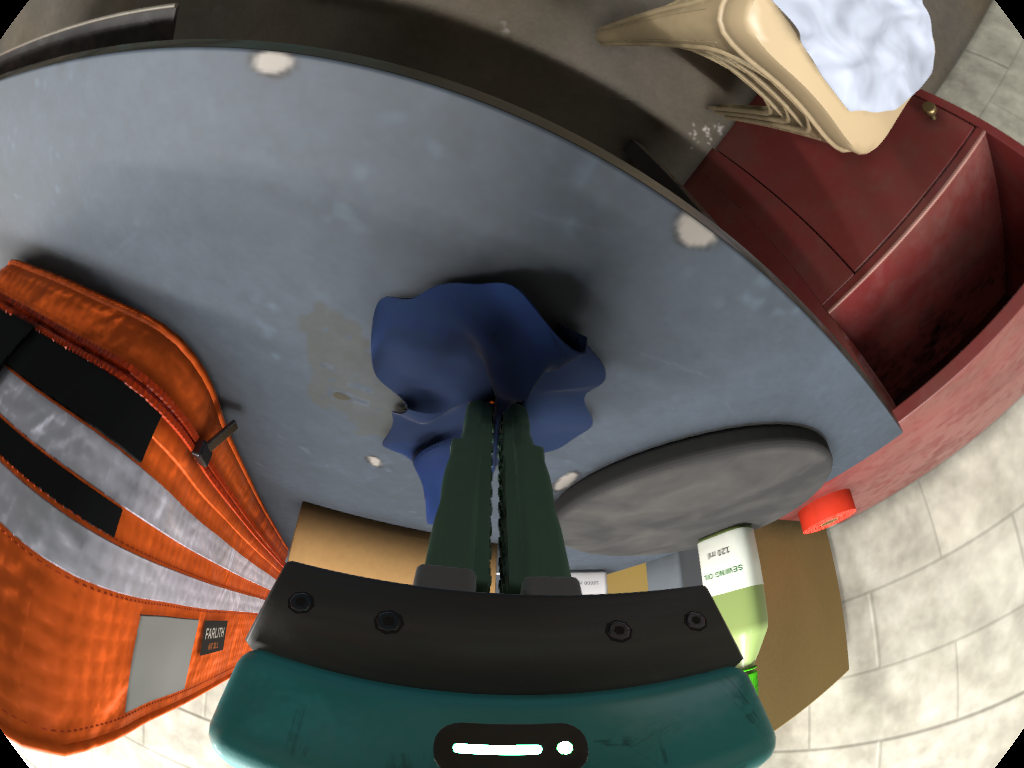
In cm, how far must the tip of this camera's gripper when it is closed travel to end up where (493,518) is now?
16.0

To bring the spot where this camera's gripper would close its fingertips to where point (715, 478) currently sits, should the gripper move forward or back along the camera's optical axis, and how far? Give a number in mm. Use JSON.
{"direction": "forward", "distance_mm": 25}

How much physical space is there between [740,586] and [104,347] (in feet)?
1.48

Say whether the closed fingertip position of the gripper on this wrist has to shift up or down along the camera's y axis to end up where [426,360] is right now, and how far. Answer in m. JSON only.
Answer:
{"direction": "up", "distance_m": 0.025}

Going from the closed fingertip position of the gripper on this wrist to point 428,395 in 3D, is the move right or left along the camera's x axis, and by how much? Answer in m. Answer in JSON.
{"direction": "left", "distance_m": 0.029}

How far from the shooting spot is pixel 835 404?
0.16 m

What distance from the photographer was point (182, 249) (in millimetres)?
98

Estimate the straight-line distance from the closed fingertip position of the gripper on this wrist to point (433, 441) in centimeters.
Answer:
3.9

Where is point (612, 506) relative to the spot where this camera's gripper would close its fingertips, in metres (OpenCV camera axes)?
(0.071, 0.062, 0.055)

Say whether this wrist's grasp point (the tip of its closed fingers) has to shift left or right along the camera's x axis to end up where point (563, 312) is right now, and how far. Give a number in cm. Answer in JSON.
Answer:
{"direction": "right", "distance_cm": 2.5}

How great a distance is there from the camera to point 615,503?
21.8 cm

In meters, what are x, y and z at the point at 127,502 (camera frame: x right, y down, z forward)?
(-0.165, 0.051, 0.092)

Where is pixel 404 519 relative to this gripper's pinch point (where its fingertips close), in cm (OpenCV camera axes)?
(-9.0, 10.7, 14.5)

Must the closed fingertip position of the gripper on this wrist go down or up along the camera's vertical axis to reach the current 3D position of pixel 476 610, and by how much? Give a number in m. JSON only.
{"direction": "down", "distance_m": 0.021}

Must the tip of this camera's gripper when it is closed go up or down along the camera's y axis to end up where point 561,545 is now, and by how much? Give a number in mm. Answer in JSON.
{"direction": "down", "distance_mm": 23}

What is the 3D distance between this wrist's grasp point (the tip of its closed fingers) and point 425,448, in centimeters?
4.2

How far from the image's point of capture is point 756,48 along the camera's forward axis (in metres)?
0.21

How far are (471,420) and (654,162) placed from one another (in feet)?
2.37

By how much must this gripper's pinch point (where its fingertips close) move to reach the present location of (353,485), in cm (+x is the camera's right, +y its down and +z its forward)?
(-11.3, 6.1, 8.9)

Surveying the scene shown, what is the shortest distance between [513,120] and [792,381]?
169 millimetres
